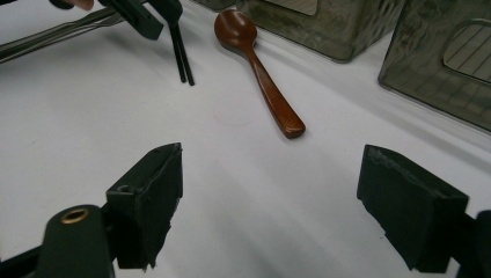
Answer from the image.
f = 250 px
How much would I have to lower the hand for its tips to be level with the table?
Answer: 4.4 centimeters
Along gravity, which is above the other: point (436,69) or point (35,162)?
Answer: Point (436,69)
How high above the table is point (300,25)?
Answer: 2.0 centimeters
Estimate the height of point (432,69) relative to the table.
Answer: 2.5 centimeters
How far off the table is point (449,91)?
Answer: 1.6 centimeters
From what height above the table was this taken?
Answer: 13.4 centimeters
